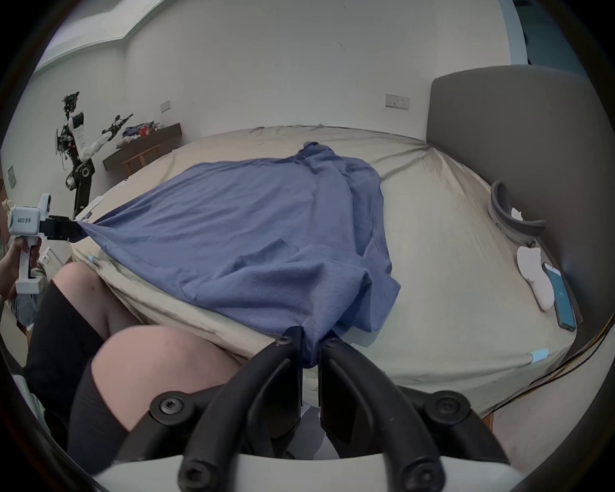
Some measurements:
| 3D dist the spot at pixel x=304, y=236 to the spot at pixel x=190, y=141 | 2033 millimetres |
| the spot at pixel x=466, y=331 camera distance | 144 millimetres |
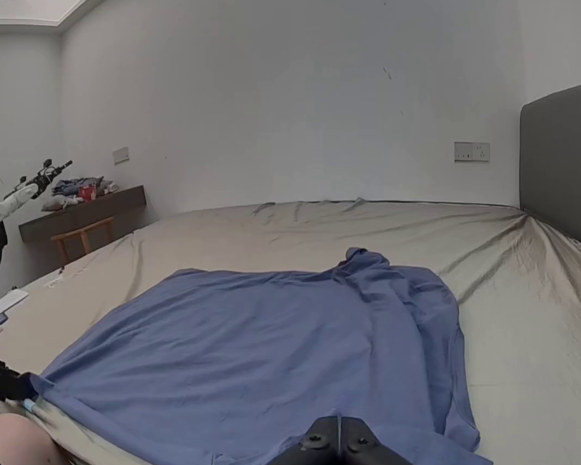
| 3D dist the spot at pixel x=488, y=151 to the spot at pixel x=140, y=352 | 1534 millimetres |
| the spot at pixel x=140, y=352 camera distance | 451 millimetres |
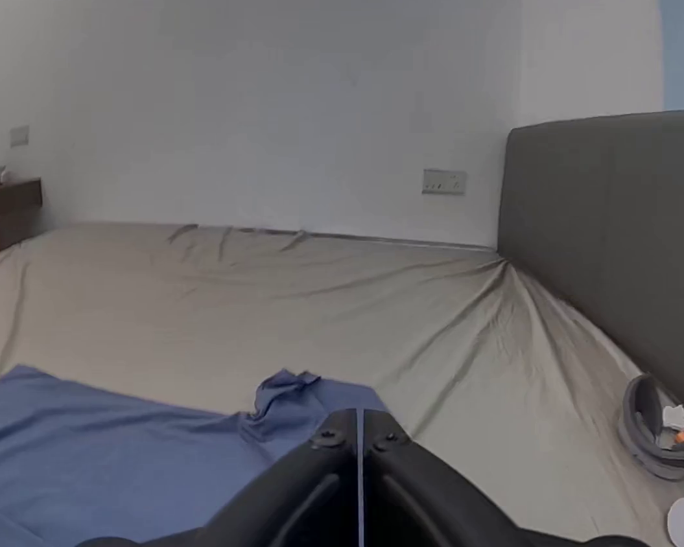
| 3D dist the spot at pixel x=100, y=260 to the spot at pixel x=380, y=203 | 1048 millimetres |
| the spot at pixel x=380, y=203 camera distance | 1435 millimetres |
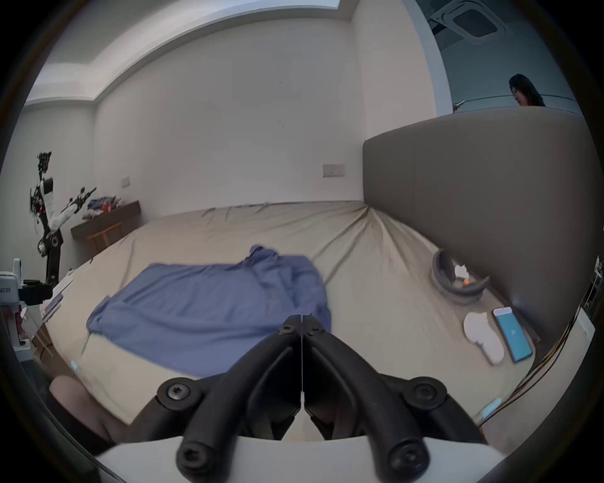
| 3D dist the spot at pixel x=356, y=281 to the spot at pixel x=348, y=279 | 22 millimetres |
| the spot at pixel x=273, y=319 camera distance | 338 millimetres |
